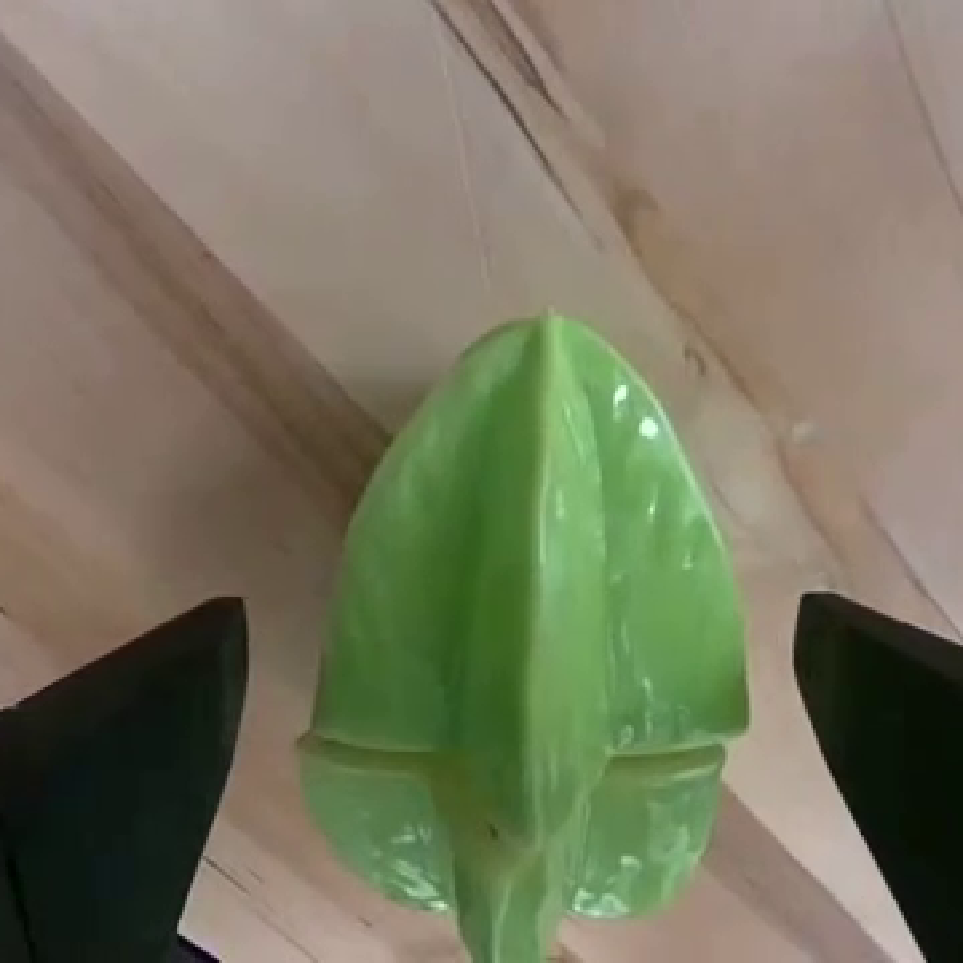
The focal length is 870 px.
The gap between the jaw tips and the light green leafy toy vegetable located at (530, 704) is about 2.4 centimeters.
